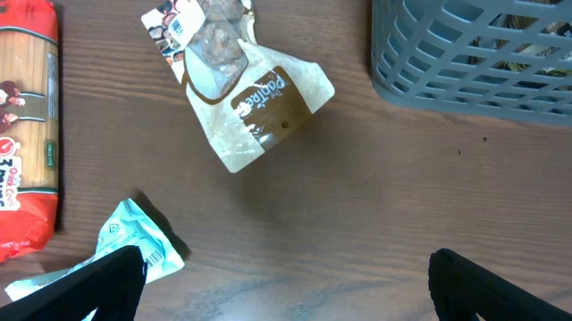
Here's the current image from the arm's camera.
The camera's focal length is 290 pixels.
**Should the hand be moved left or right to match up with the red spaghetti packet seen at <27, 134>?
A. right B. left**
B. left

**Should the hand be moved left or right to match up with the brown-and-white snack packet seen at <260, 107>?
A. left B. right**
A. left

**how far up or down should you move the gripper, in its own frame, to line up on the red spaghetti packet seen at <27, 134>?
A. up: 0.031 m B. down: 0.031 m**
B. down: 0.031 m

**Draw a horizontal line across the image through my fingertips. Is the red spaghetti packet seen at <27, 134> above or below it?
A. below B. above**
B. above

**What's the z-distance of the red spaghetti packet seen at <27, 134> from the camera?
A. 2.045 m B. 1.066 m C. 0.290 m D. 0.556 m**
C. 0.290 m

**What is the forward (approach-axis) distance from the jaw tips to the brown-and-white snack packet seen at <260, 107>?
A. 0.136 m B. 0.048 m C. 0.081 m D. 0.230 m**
D. 0.230 m

